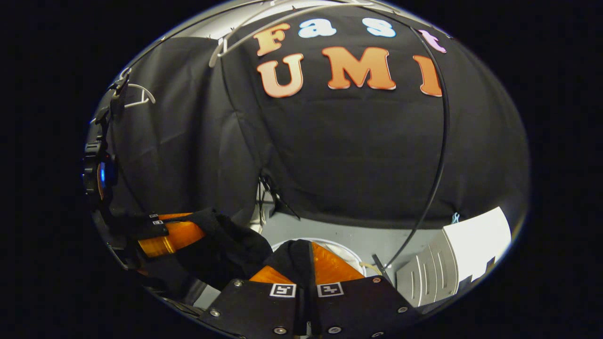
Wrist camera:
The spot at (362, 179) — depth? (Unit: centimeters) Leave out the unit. 81.7
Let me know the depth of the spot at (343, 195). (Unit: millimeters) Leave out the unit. 923
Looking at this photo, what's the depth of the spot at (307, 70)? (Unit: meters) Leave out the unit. 0.639
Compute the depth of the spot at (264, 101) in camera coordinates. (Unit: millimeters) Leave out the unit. 832
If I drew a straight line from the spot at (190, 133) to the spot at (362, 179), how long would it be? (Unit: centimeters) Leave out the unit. 108.2
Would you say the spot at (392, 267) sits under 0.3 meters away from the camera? No.
